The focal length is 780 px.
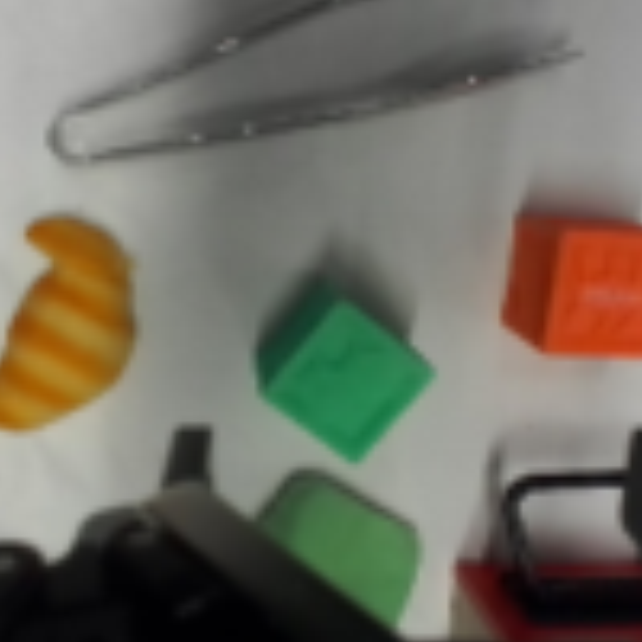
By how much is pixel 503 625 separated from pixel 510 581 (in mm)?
36

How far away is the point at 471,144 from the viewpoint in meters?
0.380

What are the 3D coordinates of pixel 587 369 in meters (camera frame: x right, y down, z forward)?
(0.138, 0.025, 0.414)

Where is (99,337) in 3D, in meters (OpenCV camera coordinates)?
(-0.104, 0.008, 0.357)

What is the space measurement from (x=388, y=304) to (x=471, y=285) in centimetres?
4.3

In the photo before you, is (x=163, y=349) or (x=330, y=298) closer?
(x=330, y=298)

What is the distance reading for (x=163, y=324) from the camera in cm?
38.0

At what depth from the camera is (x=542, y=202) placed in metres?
0.391

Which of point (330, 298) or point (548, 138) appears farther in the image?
point (548, 138)

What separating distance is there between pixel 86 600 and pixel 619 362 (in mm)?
366

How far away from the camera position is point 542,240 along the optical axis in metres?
0.362

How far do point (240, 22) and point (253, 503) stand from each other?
0.239 meters

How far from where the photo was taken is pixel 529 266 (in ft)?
1.227

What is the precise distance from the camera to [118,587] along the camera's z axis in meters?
0.103

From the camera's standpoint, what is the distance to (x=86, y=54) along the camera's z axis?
1.142 feet

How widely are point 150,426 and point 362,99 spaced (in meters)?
0.192

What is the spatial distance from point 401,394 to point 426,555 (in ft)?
0.407

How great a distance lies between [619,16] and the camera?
376mm

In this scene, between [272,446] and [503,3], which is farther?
[272,446]

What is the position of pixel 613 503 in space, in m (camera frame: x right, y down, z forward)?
(0.159, 0.101, 0.435)

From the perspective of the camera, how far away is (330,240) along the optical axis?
0.382 m
